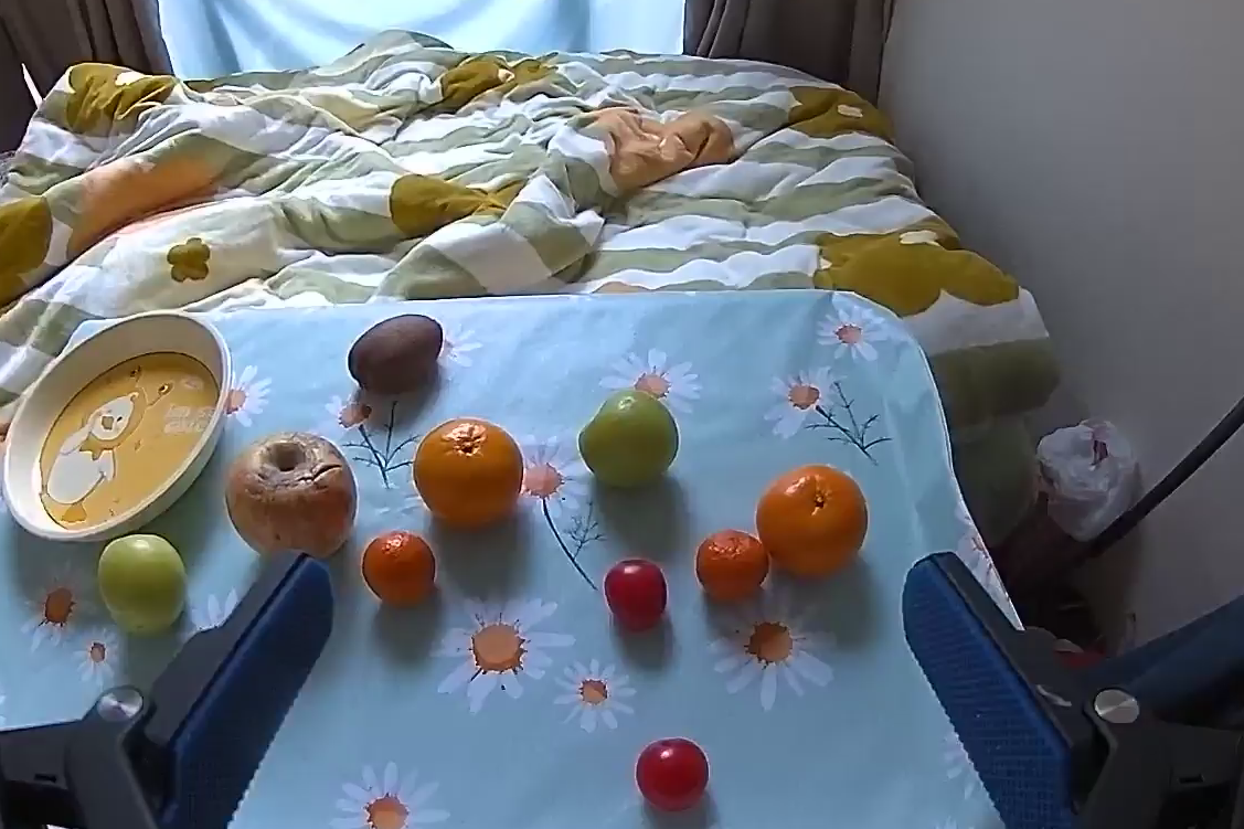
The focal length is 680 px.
If the photo is cropped starting at the upper edge, would the red cherry tomato @ [669, 767] be removed before the green apple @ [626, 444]? no
If the photo is cropped starting at the upper edge, would the red cherry tomato @ [669, 767] be removed before the green apple? no
